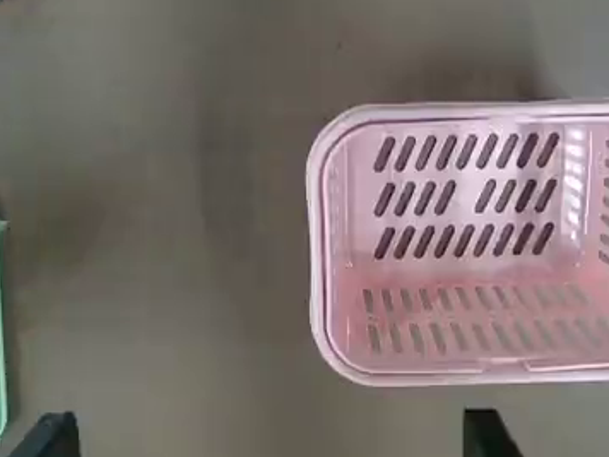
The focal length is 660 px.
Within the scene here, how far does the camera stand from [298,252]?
2.021 feet

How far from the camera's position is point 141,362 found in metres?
0.653

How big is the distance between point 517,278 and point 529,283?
0.039 ft

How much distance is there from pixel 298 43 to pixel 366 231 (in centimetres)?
17.9

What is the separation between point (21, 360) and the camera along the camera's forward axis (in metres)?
0.657

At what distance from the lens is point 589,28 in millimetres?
550

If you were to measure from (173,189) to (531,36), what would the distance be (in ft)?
1.119

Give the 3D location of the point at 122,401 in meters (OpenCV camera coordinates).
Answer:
(-0.179, 0.169, 0.666)

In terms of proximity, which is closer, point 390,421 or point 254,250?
point 254,250

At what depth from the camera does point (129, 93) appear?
1.895ft

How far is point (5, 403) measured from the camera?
668mm

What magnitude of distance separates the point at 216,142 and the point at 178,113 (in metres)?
0.042

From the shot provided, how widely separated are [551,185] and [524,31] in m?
0.139

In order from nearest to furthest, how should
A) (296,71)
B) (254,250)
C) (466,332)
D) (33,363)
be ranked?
(466,332) < (296,71) < (254,250) < (33,363)

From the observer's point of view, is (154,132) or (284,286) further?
(284,286)

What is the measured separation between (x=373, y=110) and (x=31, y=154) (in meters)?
0.336

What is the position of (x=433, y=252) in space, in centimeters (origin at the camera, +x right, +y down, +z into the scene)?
(11.9, 2.1, 61.1)

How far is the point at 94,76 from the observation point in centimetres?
57.4

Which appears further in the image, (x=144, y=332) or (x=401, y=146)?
(x=144, y=332)

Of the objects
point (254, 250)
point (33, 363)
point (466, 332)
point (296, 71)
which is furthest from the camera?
point (33, 363)

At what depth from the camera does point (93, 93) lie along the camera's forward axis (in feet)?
1.898

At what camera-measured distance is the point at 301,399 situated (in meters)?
0.659

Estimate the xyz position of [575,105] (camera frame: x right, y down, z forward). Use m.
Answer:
(0.178, -0.081, 0.427)
